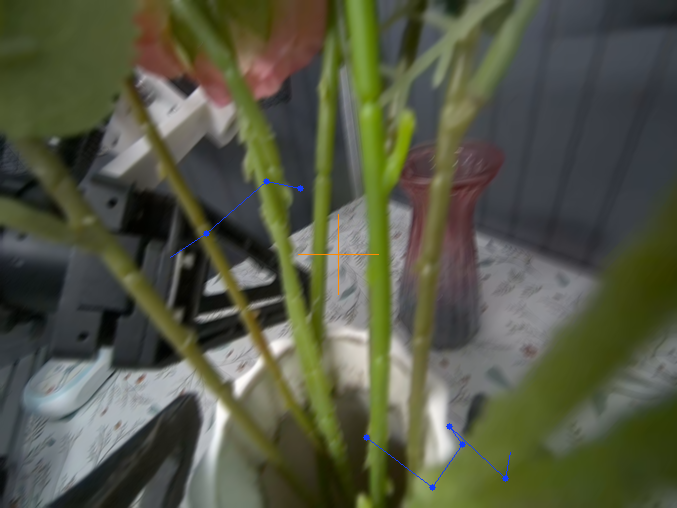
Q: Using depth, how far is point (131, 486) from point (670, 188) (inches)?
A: 20.9 in.
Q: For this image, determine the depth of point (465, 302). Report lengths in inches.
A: 12.6 in.
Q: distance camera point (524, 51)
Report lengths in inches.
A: 15.4 in.
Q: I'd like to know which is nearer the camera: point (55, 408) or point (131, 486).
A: Point (131, 486).
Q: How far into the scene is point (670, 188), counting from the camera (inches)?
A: 13.5 in.
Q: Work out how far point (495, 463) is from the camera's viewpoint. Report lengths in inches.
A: 2.8 in.
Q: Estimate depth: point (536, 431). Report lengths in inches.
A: 2.6 in.
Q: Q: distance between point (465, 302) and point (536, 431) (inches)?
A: 10.6 in.
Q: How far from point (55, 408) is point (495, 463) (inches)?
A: 20.5 in.
